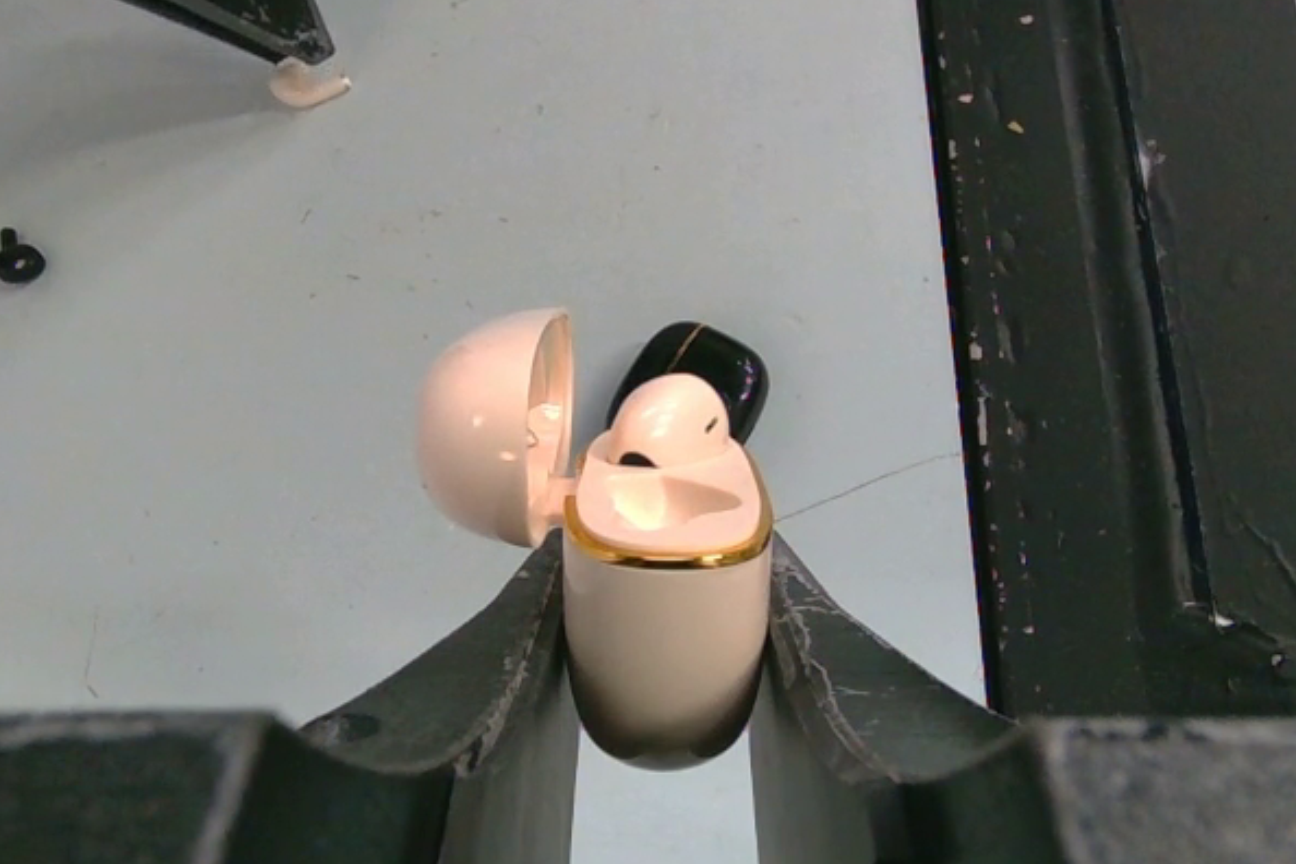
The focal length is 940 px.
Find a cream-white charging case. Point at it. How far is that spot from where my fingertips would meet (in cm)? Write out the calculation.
Where the fingertips would meet: at (672, 558), depth ≈ 14.9 cm
Cream-white charging case: at (666, 524), depth ≈ 10.2 cm
Forward = object depth - fingertip depth = 10.2 - 14.9 = -4.7 cm
Right of the fingertips ≈ 0.0 cm
Down from the fingertips ≈ -1.0 cm
Total distance = sqrt(forward^2 + right^2 + down^2) = sqrt((-4.7)^2 + 0.0^2 + (-1.0)^2) = 4.8 cm
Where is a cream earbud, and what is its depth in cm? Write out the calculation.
Position in the image: (673, 413)
Opposite edges: (613, 432), (726, 410)
Size in the image = sqrt((726 - 613)^2 + (432 - 410)^2) = 115 px
Actual size ≈ 1.5 cm
Distance from the camera = focal length * actual size / size in the image = 940 * 1.5 / 115 = 12.3 cm
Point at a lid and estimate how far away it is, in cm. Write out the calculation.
Position in the image: (500, 380)
Opposite edges: (490, 536), (498, 318)
Size in the image = sqrt((498 - 490)^2 + (536 - 318)^2) = 218 px
Actual size ≈ 2.3 cm
Distance from the camera = focal length * actual size / size in the image = 940 * 2.3 / 218 = 9.9 cm
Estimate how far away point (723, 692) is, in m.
0.10
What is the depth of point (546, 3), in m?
0.38
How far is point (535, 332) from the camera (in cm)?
10.0
